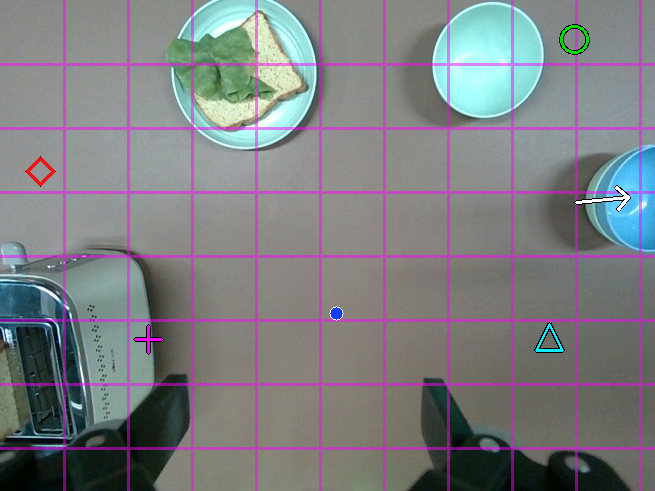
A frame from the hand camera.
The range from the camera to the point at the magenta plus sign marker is 608 mm.
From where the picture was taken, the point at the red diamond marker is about 595 mm away.
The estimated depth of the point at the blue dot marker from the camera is 613 mm.
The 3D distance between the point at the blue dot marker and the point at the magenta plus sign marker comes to 291 mm.
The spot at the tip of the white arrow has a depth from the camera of 545 mm.
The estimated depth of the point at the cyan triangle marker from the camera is 600 mm.
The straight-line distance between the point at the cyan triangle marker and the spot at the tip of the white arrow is 227 mm.
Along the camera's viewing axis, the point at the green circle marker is 525 mm out.
